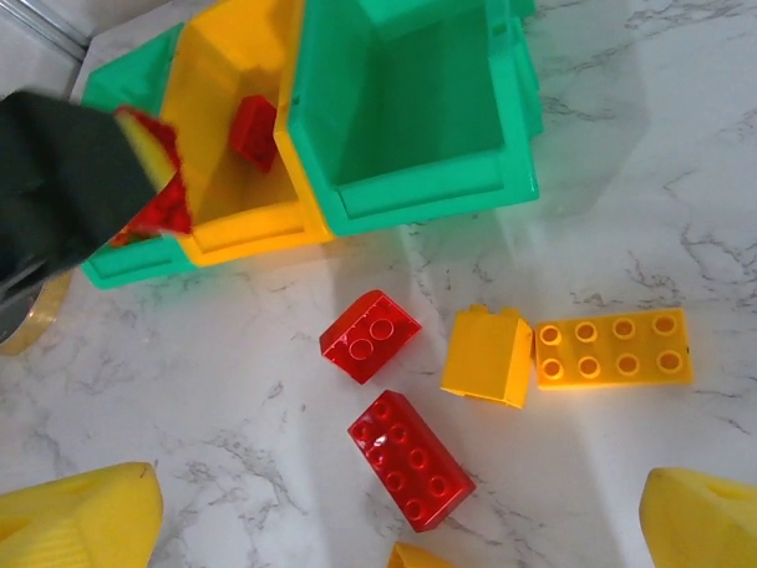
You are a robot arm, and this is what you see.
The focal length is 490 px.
If a plate must go to the right of both the flat yellow brick at (614, 348) and the yellow block at (488, 355) in the image, which one must it go beside, the flat yellow brick at (614, 348) or the yellow block at (488, 355)?
Answer:
the flat yellow brick
Would the flat yellow brick at (614, 348) have to move rightward in the picture to reach its centre?
Answer:
no
